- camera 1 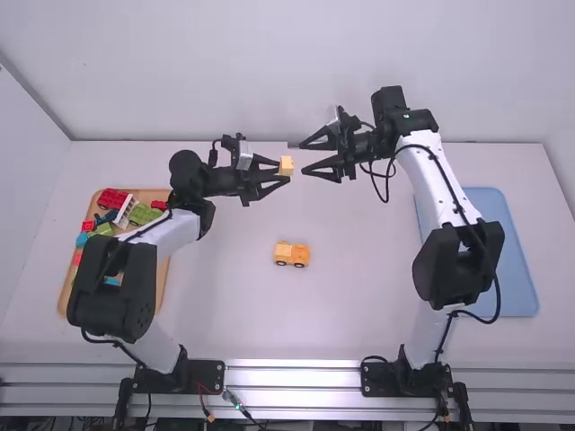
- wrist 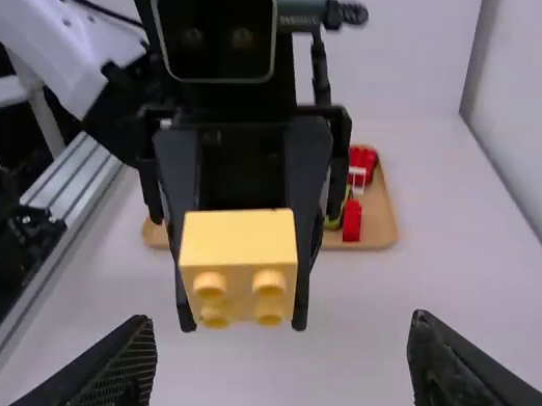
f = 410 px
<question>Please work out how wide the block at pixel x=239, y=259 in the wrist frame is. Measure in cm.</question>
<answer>3.1</answer>
